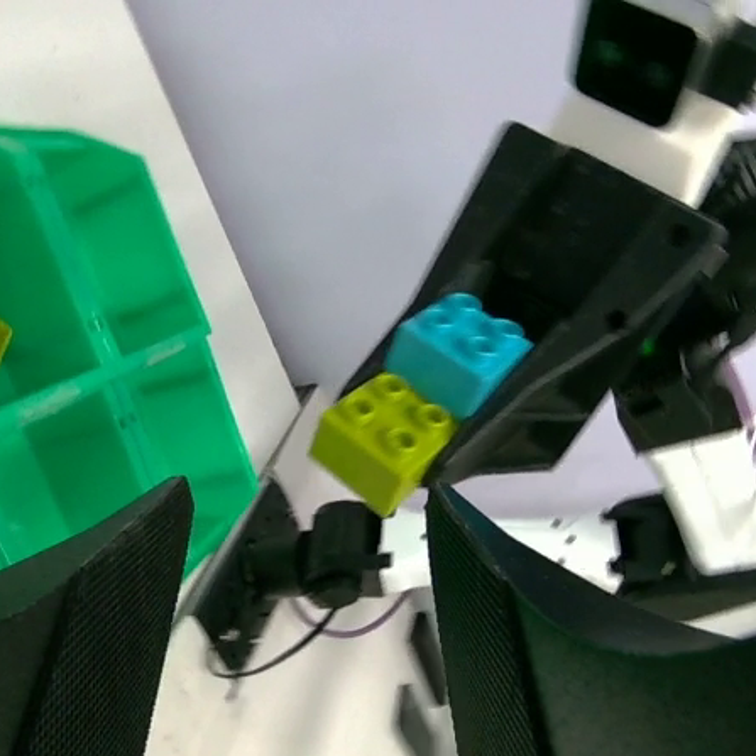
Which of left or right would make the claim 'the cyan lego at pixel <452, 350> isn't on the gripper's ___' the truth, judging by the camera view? left
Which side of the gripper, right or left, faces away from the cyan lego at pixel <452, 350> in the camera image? left
